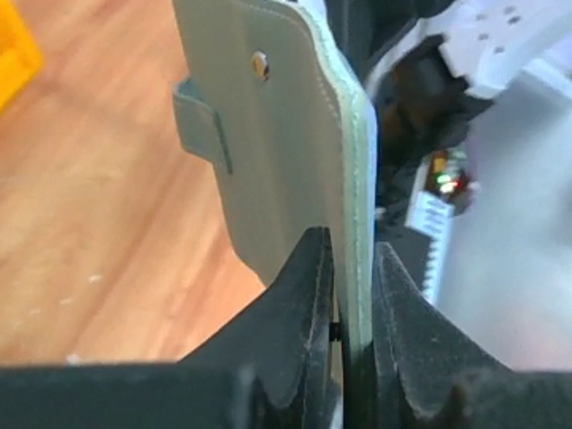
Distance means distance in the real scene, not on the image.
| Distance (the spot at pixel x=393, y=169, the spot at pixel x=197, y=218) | 20cm |
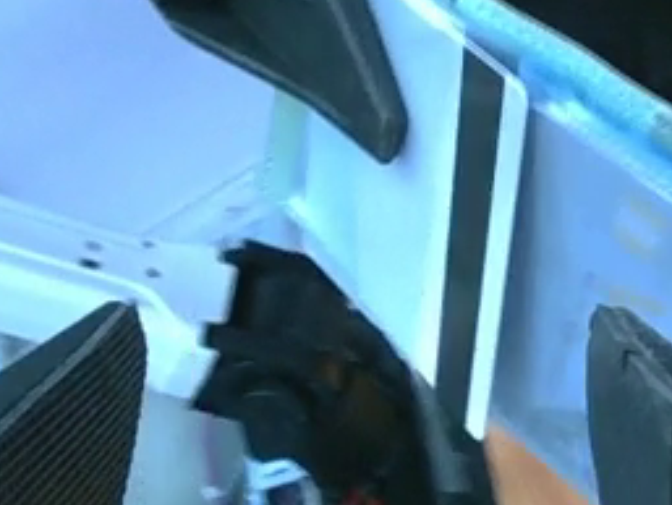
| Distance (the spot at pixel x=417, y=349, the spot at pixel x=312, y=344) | 30cm |
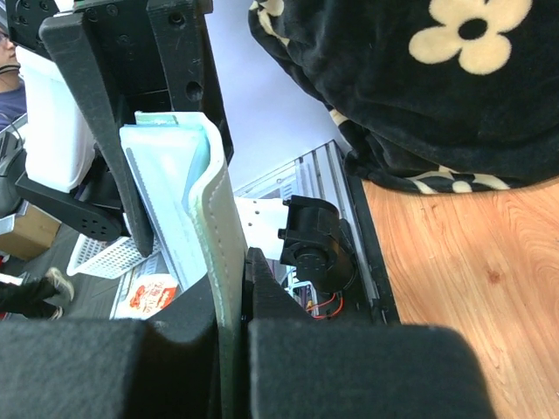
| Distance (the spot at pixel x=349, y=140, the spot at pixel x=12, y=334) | 58cm |
